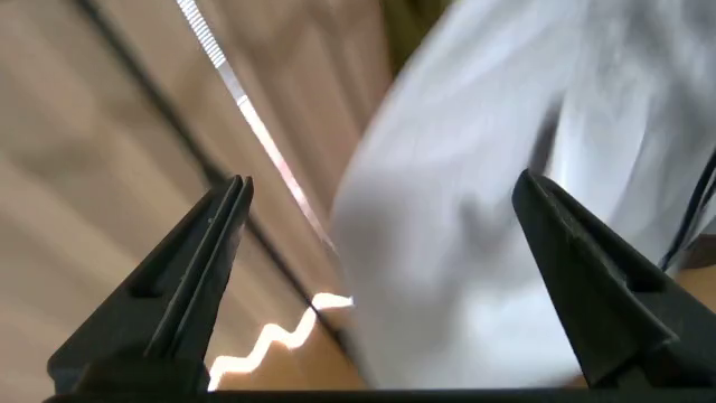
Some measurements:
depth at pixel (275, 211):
0.826 m.
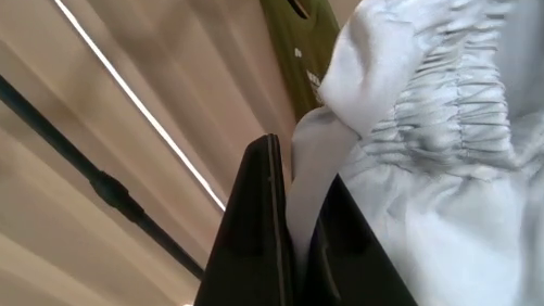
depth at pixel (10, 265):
0.671 m.
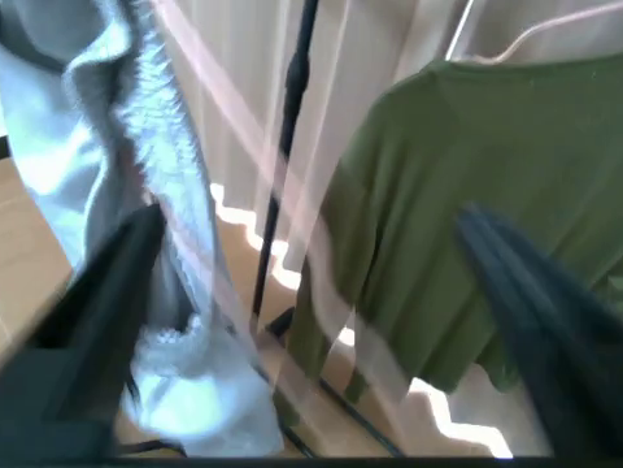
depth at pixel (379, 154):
0.405 m.
